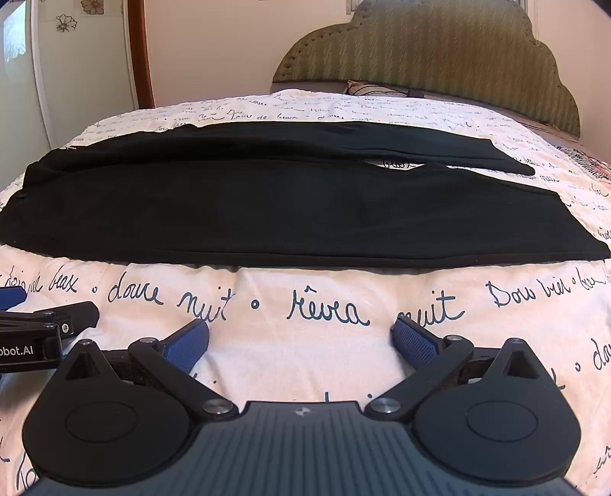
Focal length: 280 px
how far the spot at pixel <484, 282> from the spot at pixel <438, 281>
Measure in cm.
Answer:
3.7 cm
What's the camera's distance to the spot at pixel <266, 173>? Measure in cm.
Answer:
28.4 cm
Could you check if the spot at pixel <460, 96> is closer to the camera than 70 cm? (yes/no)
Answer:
no
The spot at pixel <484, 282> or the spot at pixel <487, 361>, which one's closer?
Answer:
the spot at pixel <487, 361>
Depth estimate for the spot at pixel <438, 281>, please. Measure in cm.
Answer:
18.5 cm
